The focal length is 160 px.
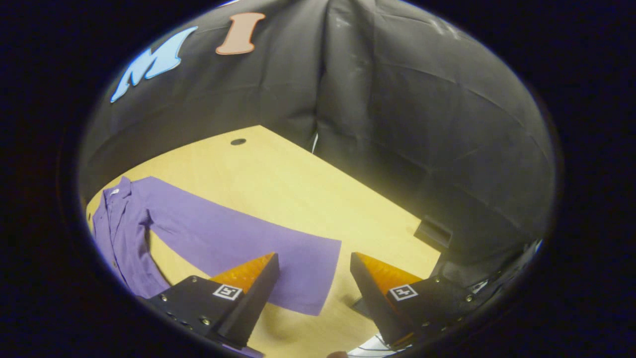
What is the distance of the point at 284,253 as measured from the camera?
0.588 ft

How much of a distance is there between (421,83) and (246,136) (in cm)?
65.1

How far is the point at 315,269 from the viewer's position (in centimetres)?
16.6

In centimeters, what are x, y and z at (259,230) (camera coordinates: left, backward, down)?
(8.3, -20.3, 7.6)

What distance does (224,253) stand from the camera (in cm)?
16.0

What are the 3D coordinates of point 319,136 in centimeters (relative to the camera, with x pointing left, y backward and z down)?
(-0.1, -71.5, -24.6)

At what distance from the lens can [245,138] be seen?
0.462m

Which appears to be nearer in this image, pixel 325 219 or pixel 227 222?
pixel 227 222

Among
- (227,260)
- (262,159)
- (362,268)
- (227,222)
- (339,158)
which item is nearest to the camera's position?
(362,268)

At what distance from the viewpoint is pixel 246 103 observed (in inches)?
18.56

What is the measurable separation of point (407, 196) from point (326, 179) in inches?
15.17

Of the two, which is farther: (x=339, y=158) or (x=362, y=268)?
(x=339, y=158)

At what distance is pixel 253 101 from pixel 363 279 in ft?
2.083

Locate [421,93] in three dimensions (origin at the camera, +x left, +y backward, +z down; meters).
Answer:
(-0.354, -0.382, -0.353)

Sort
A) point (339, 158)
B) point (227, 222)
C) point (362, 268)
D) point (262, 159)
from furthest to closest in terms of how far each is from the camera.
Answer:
point (339, 158)
point (262, 159)
point (227, 222)
point (362, 268)

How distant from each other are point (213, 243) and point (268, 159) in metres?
0.263

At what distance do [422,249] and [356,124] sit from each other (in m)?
0.548

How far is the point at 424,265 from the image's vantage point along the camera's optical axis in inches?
6.95

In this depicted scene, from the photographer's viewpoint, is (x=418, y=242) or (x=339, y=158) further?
(x=339, y=158)

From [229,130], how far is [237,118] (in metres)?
0.060

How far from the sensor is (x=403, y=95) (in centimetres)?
42.6

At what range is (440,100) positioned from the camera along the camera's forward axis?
0.346 meters

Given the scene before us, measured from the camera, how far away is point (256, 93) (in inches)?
18.19
